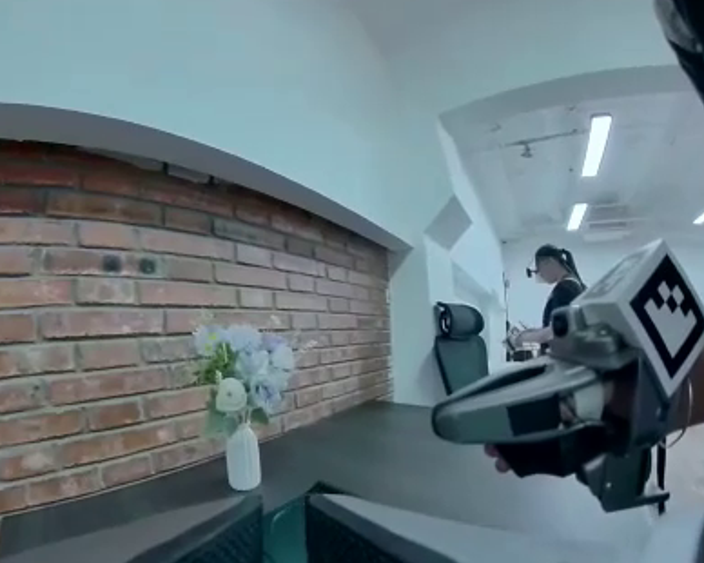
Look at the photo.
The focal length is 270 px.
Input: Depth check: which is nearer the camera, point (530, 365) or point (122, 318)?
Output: point (530, 365)
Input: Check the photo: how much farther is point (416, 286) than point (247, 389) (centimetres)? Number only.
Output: 95.4
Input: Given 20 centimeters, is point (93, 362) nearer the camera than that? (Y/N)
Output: N
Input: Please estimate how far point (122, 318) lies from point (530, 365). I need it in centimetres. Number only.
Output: 58.4
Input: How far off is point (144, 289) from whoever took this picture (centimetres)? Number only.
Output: 43.5
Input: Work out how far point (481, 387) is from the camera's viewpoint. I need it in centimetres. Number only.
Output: 18.7
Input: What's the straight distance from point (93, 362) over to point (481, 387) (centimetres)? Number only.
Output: 55.3
